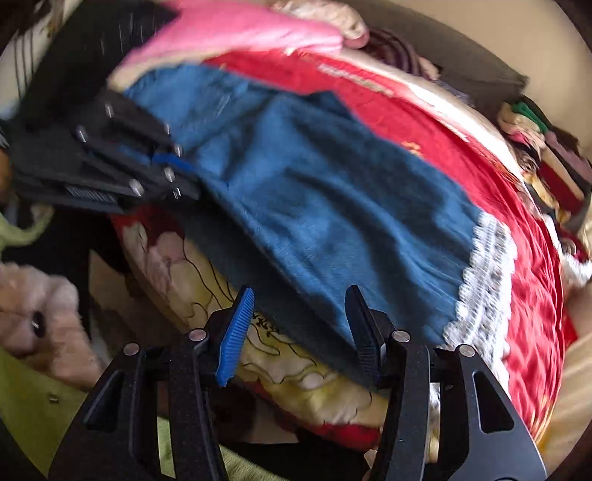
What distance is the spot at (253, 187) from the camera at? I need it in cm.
16.4 cm

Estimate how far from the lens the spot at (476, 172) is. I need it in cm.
29.8 cm

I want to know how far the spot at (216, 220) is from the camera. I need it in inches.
5.9 in

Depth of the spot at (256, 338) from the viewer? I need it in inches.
4.8 in

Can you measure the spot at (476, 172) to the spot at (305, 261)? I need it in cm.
36.7 cm

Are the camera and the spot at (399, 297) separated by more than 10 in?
no

